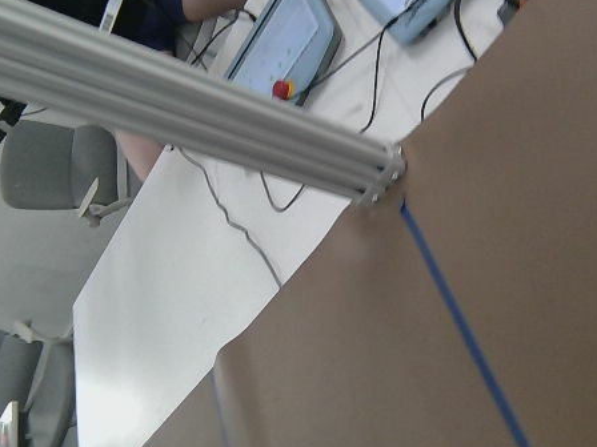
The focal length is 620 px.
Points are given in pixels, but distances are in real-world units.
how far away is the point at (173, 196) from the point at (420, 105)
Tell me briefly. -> approx 22.8 inches
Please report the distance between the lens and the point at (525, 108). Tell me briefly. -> Around 19.4 inches.
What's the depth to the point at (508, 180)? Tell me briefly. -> 19.3 inches or so.
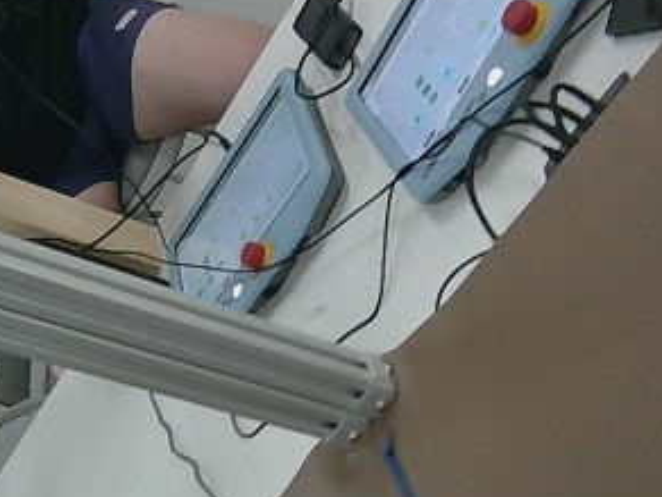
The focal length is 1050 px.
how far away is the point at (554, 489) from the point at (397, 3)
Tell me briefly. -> approx 23.2 inches
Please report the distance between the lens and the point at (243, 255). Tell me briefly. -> Around 43.8 inches.
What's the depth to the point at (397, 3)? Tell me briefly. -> 40.9 inches or so.
